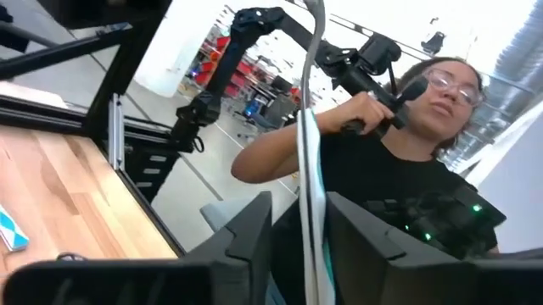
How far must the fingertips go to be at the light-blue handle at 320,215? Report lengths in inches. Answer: 0.5
